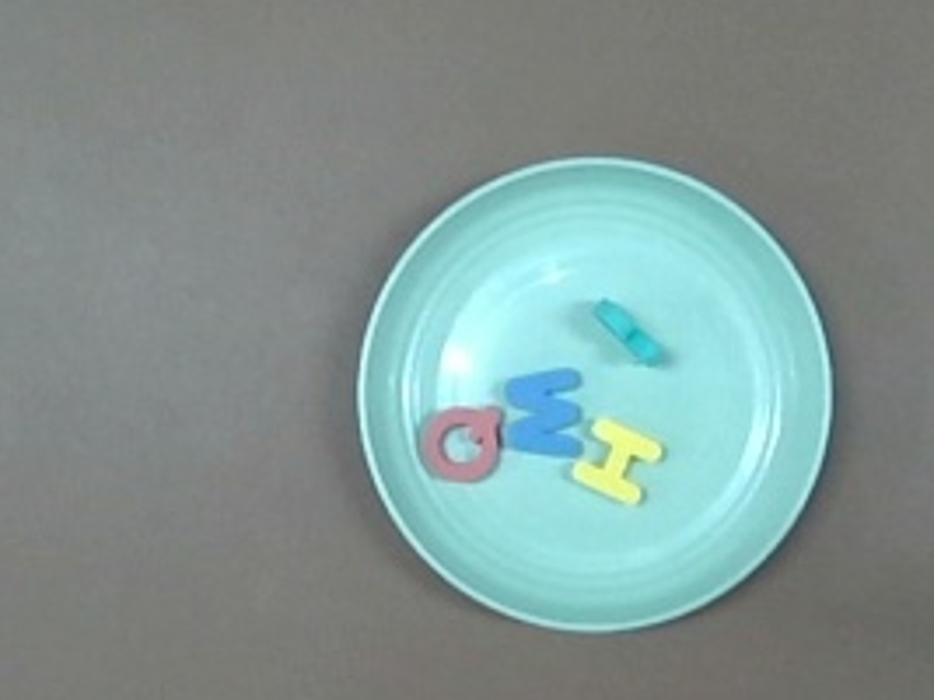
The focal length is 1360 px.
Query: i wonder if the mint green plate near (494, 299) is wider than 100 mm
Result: Yep.
